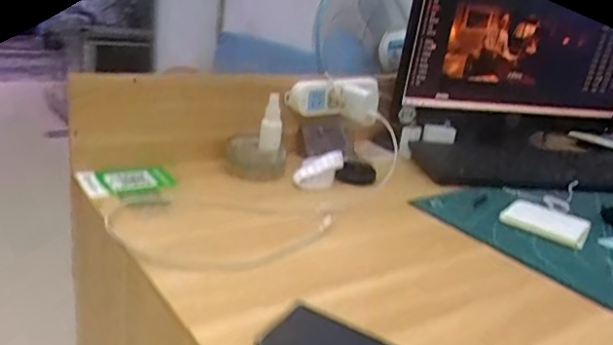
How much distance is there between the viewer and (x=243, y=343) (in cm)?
41.3

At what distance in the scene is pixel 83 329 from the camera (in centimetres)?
73.7

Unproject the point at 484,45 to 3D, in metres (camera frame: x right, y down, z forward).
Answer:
(0.330, -0.236, 1.006)

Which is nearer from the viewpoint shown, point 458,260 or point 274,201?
point 458,260

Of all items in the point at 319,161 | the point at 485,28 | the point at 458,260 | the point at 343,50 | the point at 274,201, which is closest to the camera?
the point at 458,260

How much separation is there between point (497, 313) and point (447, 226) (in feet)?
0.61

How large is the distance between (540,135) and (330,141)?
1.814ft

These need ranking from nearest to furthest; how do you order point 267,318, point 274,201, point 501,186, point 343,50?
point 267,318, point 274,201, point 501,186, point 343,50

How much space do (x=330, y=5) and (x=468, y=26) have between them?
0.40 meters

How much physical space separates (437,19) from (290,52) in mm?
534

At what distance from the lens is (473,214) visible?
765mm

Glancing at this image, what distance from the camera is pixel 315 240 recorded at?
63.1cm

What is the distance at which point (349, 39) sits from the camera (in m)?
1.29

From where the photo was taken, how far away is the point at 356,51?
1.28m

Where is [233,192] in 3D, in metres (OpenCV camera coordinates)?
(-0.096, 0.026, 0.710)

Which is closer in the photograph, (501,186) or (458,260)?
(458,260)

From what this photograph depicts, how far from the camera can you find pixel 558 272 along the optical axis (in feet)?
2.00

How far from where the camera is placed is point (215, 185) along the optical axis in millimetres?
726

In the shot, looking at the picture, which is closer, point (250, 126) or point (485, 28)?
point (250, 126)

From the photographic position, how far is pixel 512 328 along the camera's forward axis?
0.50 metres

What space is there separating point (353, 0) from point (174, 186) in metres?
0.78

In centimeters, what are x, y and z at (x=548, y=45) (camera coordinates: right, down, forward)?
(46.2, -24.3, 103.5)

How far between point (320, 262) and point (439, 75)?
528mm
